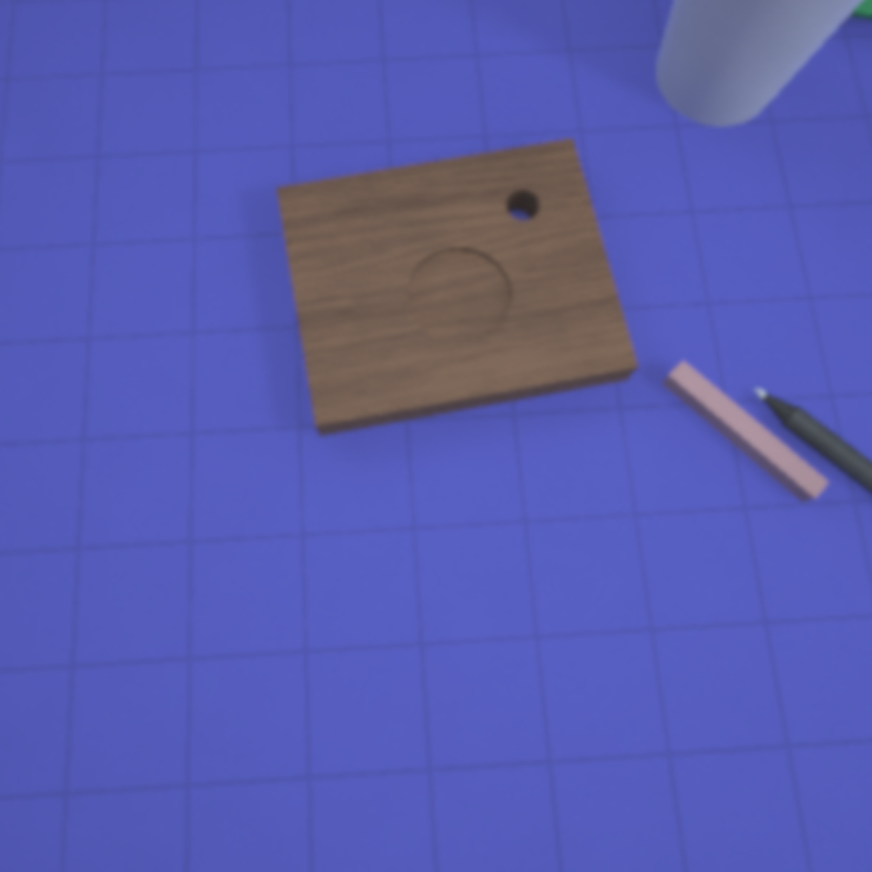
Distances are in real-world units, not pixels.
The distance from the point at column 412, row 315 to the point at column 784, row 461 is 156 mm.
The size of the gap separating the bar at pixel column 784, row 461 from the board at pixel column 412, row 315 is 14 mm.
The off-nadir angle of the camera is 14 degrees.
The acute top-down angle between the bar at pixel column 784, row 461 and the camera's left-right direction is 43 degrees.
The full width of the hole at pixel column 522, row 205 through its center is 14 mm.
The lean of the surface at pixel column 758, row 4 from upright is 6 degrees.
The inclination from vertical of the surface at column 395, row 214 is 90 degrees.
